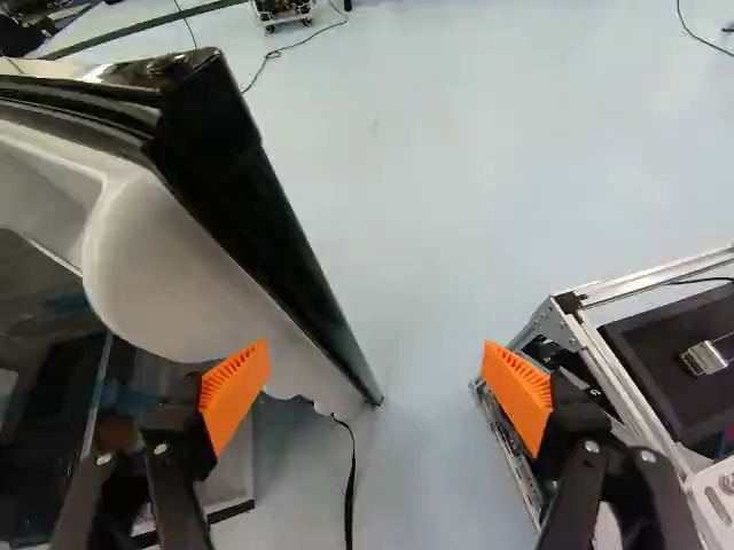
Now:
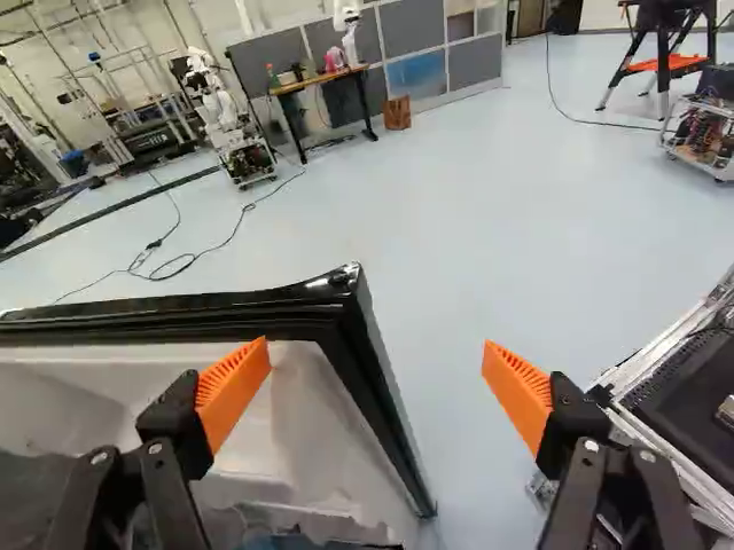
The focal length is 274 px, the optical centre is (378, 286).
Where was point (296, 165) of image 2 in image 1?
[338, 10]
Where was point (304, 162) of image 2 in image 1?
[348, 7]
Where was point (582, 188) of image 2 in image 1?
[664, 121]
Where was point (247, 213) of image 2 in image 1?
[269, 62]
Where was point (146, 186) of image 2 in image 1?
[164, 8]
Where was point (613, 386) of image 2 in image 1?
[585, 298]
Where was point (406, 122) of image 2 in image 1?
out of view
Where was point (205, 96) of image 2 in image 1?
out of view
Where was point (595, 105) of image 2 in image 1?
[724, 25]
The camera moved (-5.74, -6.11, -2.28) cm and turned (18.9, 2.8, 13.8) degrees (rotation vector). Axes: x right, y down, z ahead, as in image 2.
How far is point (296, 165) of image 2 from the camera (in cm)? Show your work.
Match in image 1: (338, 10)
Lens distortion: small
Corrected for the turn = (338, 10) rotated by (-18.9, -2.8, -13.8) degrees = (292, 162)
Parallax in x = 292 - 296 = -4 px, too small to triangulate
Depth by eye: about 310.0 cm
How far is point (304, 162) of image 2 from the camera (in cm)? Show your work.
Match in image 1: (348, 7)
Lens distortion: small
Corrected for the turn = (348, 7) rotated by (-18.9, -2.8, -13.8) degrees = (299, 159)
Parallax in x = 299 - 304 = -5 px, too small to triangulate
Depth by eye: about 310.4 cm
